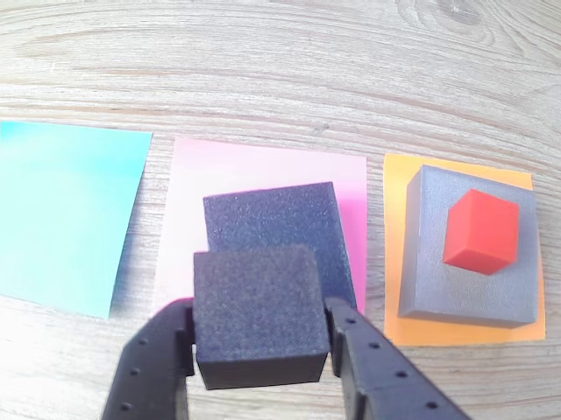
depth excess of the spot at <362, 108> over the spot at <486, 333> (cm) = 5.3
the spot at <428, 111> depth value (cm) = 26.7
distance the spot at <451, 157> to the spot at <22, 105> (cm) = 32.9
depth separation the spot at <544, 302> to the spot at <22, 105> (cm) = 4.6
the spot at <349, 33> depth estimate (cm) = 29.2
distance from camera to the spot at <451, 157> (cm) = 25.4
